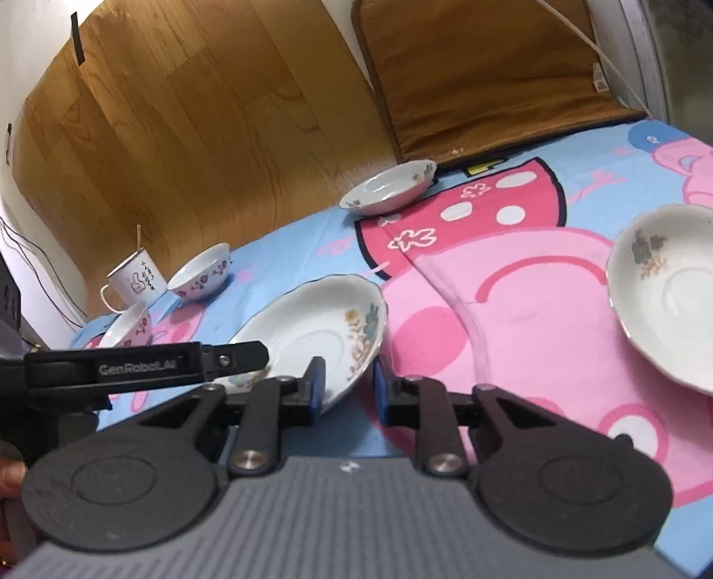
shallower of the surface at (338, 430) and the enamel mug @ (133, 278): surface at (338, 430)
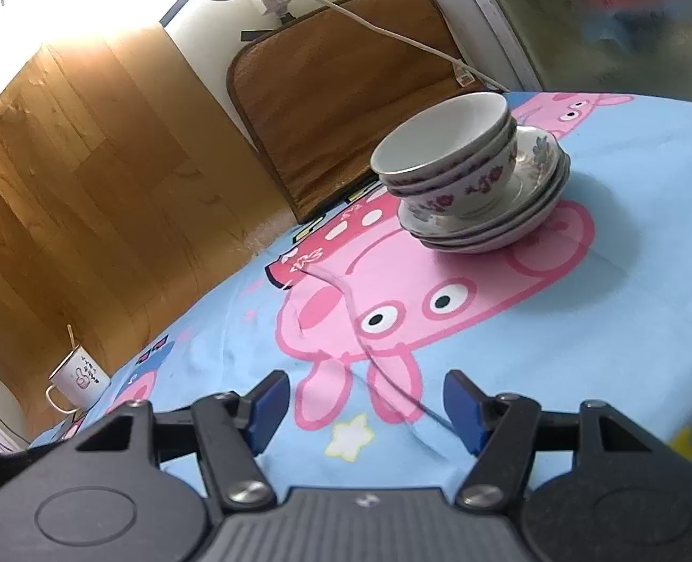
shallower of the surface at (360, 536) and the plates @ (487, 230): surface at (360, 536)
